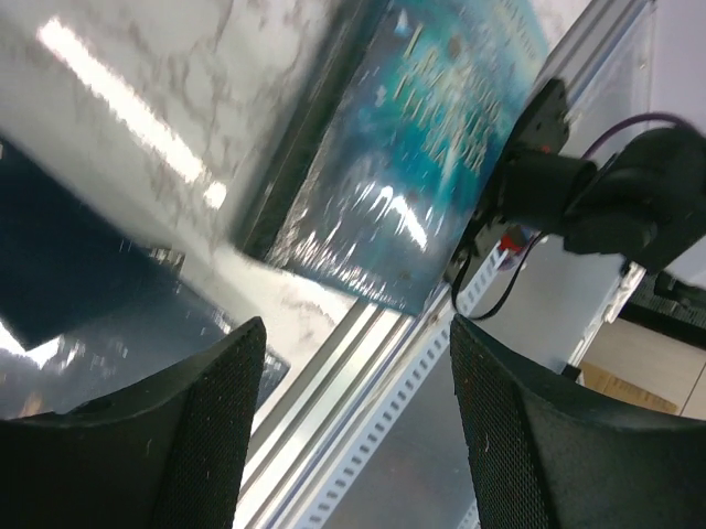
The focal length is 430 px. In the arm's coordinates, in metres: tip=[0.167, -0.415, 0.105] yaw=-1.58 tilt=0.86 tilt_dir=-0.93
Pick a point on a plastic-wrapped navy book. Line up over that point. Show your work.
Plastic-wrapped navy book: pixel (413, 101)
Going straight down, the gripper lands at: (242, 259)
Error right in the picture ≈ 0.098 m
Error up in the picture ≈ 0.067 m
Picture right, in the arm's axes = (cos(yaw), sin(yaw)) = (cos(-1.58), sin(-1.58)) = (-0.009, -1.000)
Picture up, in the arm's axes = (-sin(yaw), cos(yaw)) = (1.000, -0.009)
Move = error right * picture right + error up * picture up = 0.098 * (-0.009, -1.000) + 0.067 * (1.000, -0.009) = (0.066, -0.099) m
Goal = tip + move = (0.167, -0.415) + (0.066, -0.099) = (0.233, -0.514) m
Distance to move = sqrt(0.066^2 + (-0.099)^2) = 0.119 m
Already lined up (within 0.02 m)? 0.119 >= 0.02, so no
